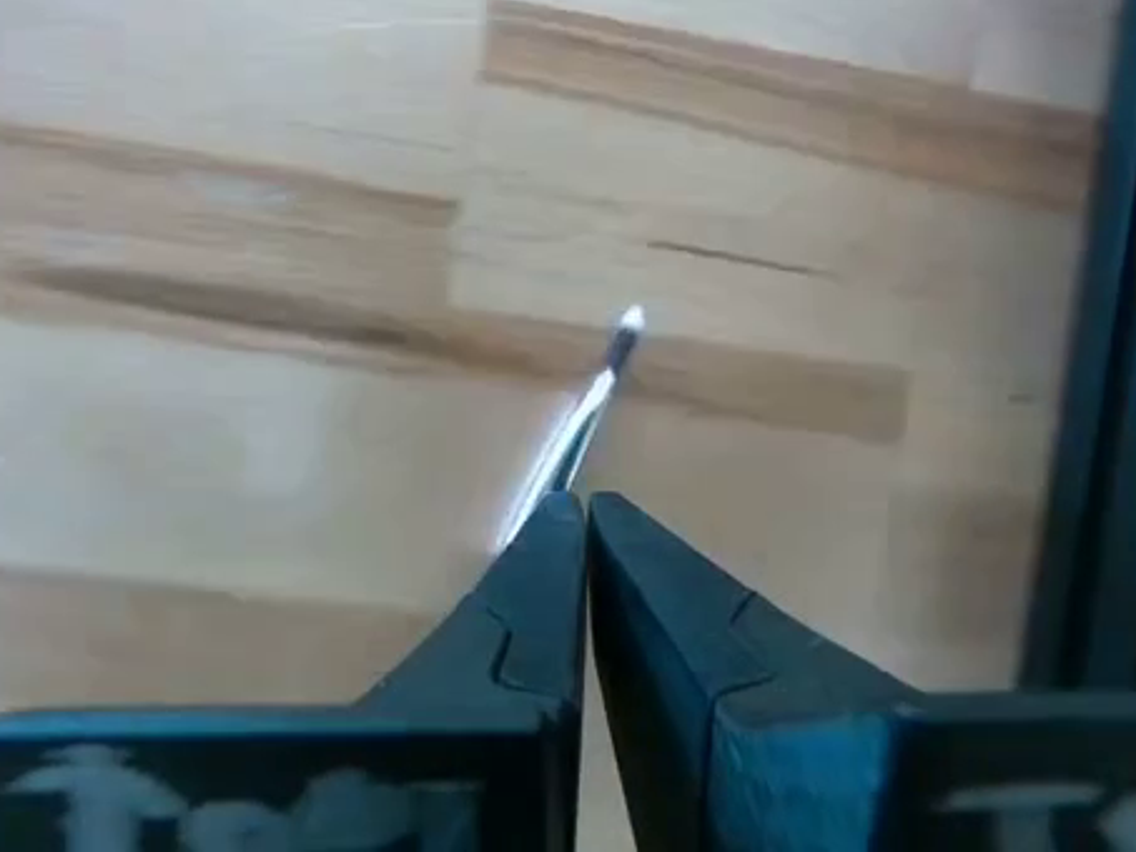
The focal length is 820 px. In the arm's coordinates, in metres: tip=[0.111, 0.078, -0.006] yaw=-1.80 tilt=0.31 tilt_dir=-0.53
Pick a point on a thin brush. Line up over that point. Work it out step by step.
Thin brush: pixel (585, 414)
Going straight down, the gripper lands at: (582, 511)
Offset right in the image ≈ 0.000 m
Offset up in the image ≈ 0.016 m
Image right, in the arm's axes = (cos(yaw), sin(yaw)) = (cos(-1.80), sin(-1.80)) = (-0.227, -0.974)
Image up, in the arm's axes = (-sin(yaw), cos(yaw)) = (0.974, -0.227)
Move = offset right × image right + offset up × image up = 0.000 × (-0.227, -0.974) + 0.016 × (0.974, -0.227) = (0.016, -0.004) m
Goal = tip + move = (0.111, 0.078) + (0.016, -0.004) = (0.127, 0.074) m
Length of the move = √(0.016² + (-0.004)²) = 0.016 m
Lined up before the move (within 0.02 m)? 0.016 < 0.02, so yes
